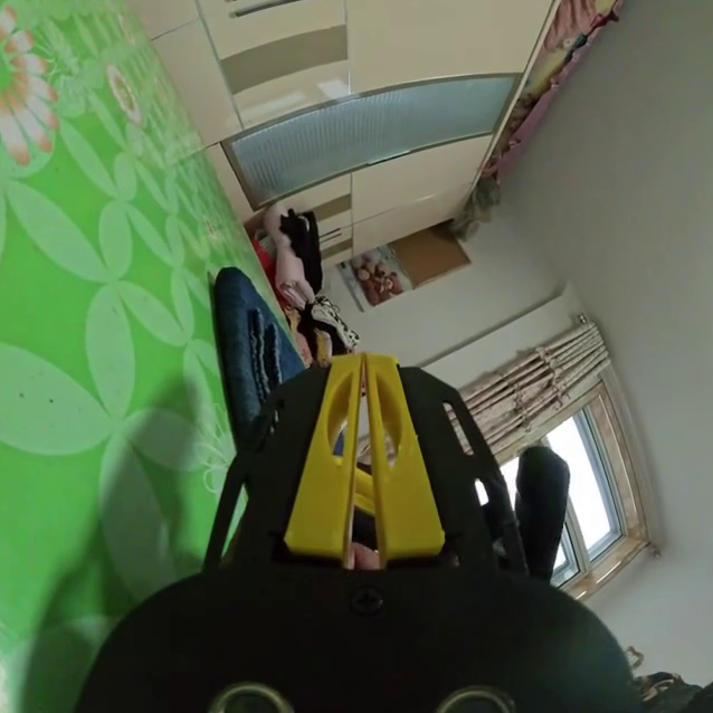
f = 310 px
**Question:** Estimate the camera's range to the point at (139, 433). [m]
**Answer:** roughly 0.176 m

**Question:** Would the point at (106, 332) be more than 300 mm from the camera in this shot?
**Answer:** no

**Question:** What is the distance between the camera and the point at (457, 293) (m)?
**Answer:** roughly 3.344 m

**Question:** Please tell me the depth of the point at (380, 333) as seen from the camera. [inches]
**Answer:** roughly 129.8 in

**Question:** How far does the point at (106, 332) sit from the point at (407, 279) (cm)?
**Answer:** roughly 340.2 cm

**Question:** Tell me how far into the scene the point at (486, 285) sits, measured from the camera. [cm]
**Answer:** roughly 334.3 cm

